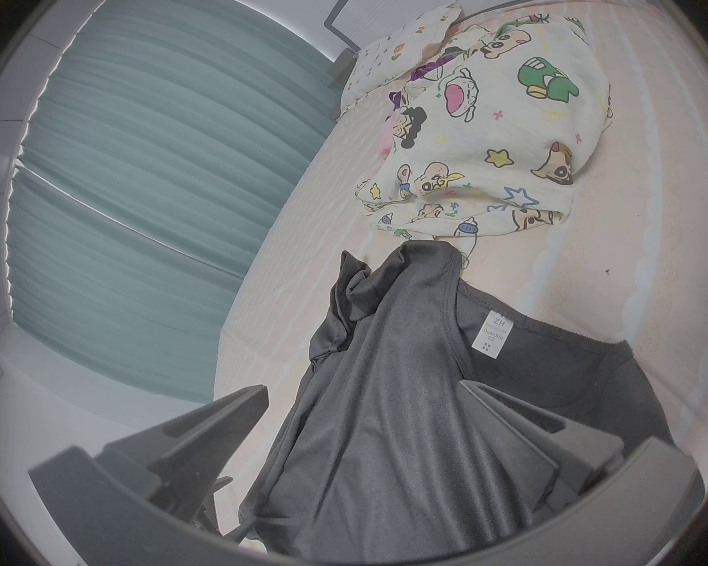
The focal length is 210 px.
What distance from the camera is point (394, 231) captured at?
25.6cm

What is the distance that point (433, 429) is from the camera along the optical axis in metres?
0.137

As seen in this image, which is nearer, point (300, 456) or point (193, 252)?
point (300, 456)

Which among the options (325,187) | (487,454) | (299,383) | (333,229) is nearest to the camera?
(487,454)

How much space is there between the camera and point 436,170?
0.174 meters

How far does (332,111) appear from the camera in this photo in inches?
48.41

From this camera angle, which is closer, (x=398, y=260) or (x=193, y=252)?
(x=398, y=260)

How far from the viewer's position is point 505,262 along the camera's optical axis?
0.150 meters

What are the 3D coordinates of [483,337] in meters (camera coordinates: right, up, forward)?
(0.095, -0.040, 0.135)

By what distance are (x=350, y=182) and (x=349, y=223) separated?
5.80 inches

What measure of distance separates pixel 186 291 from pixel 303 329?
1522 mm

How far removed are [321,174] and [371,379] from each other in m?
0.721

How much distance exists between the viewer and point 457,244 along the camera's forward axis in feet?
0.630

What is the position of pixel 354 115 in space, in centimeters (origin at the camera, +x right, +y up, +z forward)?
(0.2, 72.0, 74.6)

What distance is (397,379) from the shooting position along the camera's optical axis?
17.9 centimetres

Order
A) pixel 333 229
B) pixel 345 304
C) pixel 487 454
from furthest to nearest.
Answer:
pixel 333 229
pixel 345 304
pixel 487 454

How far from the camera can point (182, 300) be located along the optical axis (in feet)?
4.358

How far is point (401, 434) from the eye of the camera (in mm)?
152

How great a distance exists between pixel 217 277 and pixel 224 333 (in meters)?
0.526

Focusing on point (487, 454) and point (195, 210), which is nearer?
point (487, 454)

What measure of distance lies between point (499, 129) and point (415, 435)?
0.816ft

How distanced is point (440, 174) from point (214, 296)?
1.733m

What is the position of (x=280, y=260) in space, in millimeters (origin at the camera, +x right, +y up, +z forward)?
(-239, 71, 651)
